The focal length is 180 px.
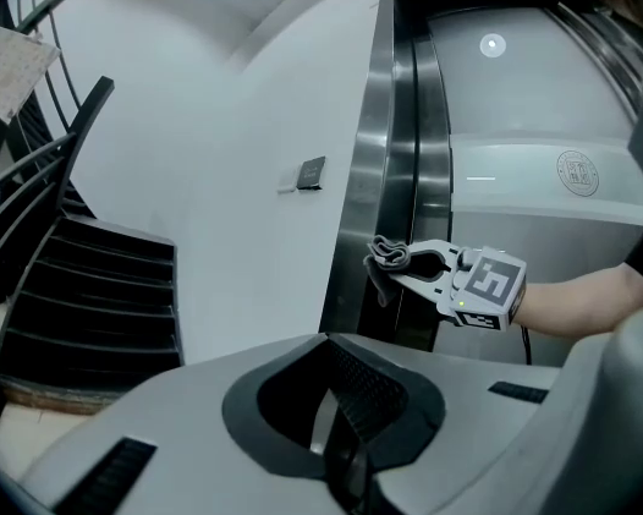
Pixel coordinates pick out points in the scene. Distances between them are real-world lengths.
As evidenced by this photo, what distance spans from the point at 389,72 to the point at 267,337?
0.760m

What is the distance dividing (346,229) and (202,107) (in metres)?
2.090

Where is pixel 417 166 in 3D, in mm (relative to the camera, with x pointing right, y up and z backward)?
(268, 247, -437)

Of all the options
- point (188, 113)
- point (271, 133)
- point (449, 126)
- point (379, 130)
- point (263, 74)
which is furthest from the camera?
point (188, 113)

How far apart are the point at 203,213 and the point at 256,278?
2.491ft

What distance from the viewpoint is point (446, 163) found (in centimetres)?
39.2

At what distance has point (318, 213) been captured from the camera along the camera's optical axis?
0.443 m

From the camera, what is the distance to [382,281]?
11.56 inches

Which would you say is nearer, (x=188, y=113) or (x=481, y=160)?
(x=481, y=160)

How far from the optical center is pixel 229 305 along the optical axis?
2.237 ft

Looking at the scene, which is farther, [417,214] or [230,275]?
[230,275]

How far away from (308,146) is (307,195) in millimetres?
179

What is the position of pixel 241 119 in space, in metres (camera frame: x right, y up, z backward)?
(-0.510, 0.840, -0.904)

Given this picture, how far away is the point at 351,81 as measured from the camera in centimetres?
42.3

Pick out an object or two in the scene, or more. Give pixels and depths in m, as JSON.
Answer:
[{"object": "switch", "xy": [302, 174], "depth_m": 0.500}]

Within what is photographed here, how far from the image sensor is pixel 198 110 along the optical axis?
128.6cm

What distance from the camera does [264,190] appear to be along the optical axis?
2.059 ft

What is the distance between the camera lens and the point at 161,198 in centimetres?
147.4
